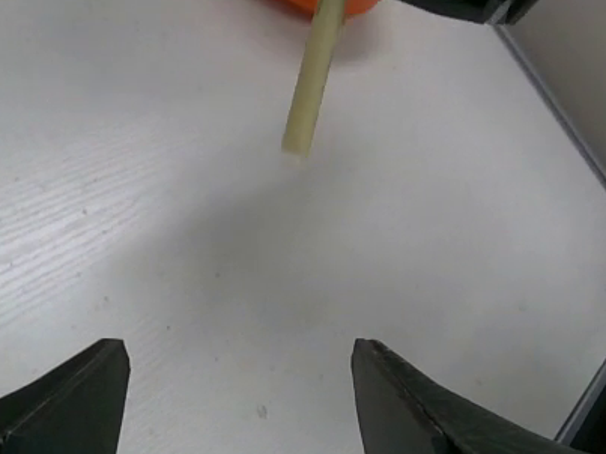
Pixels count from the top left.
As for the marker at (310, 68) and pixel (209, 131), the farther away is pixel (209, 131).
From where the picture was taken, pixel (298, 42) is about 47 cm away.
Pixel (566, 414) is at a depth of 45 cm.
